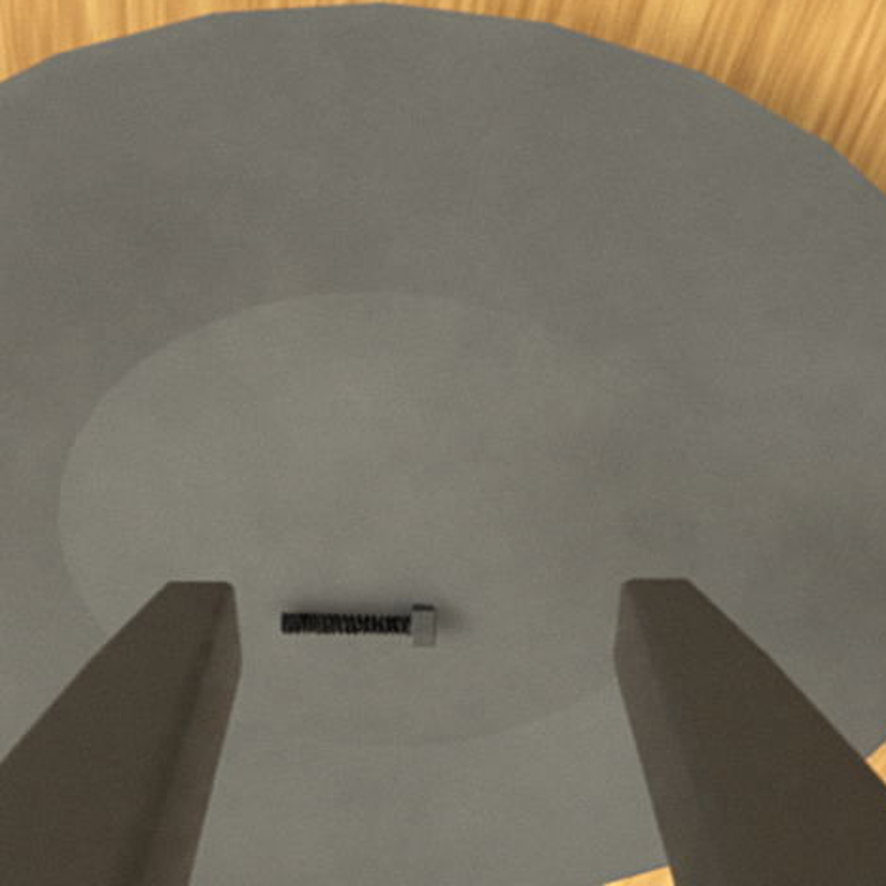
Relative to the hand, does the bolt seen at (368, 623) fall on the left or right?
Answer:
I'm going with left.
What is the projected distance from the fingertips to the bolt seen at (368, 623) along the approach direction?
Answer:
61 mm or so.
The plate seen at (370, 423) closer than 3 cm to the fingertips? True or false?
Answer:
False.
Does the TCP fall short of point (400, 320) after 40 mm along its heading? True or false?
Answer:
True.
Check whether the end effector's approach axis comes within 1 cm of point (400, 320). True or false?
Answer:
False.
